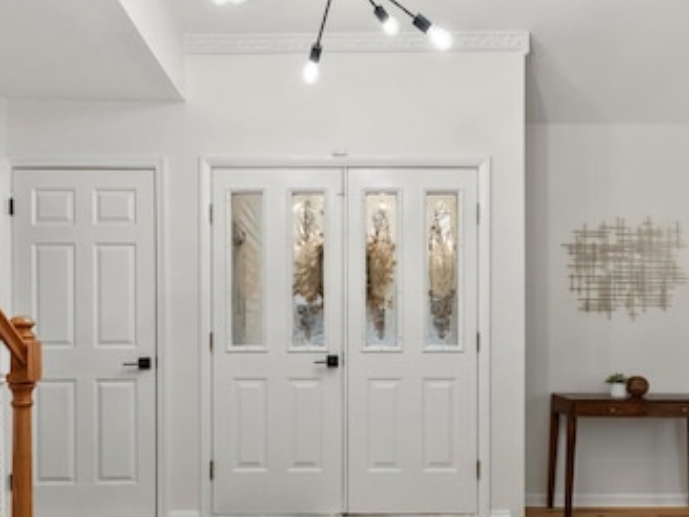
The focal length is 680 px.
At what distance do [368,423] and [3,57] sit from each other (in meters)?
2.64

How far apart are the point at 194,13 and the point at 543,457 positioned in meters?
3.42

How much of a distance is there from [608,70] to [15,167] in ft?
11.6

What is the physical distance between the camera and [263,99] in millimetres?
3970

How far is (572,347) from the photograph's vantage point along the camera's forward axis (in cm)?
449

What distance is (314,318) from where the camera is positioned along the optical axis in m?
3.90

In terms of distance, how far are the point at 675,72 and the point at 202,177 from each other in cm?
291

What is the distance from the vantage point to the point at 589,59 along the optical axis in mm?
4182

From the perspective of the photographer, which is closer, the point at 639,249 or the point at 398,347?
the point at 398,347

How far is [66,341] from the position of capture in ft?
12.6

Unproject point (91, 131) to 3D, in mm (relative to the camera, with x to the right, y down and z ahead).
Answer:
(-1439, -707, 3956)

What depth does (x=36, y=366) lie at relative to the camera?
1.98 metres

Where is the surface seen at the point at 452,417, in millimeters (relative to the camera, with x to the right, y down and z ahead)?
(621, 917, 3831)

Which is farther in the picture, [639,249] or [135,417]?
[639,249]

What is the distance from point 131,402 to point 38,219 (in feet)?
3.82

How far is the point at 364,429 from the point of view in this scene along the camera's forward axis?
383cm

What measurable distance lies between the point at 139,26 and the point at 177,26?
0.76 m

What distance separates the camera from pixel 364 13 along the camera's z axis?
12.4 ft

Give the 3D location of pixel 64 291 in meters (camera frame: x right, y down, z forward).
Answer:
(-1.60, 0.20, 3.87)

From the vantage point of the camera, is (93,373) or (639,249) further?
(639,249)

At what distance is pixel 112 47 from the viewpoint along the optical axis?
324cm
